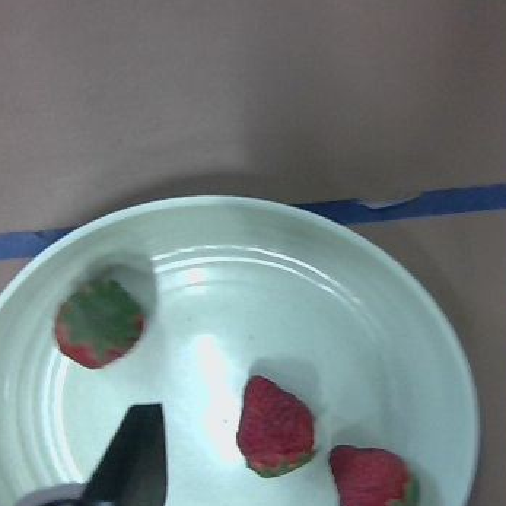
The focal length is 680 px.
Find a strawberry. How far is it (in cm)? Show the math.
Position in the image: (276, 423)
Edge pixels: (274, 384), (274, 476)
Span in pixels = 476 - 384 = 92 px
Actual span ≈ 3.6 cm
Distance from the camera = focal length · actual span / span in pixels = 680 · 3.6 / 92 = 26.6 cm
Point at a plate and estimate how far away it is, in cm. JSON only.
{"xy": [250, 285], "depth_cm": 27.3}
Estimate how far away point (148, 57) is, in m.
0.259
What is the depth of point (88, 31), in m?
0.257
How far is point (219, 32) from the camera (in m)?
0.256
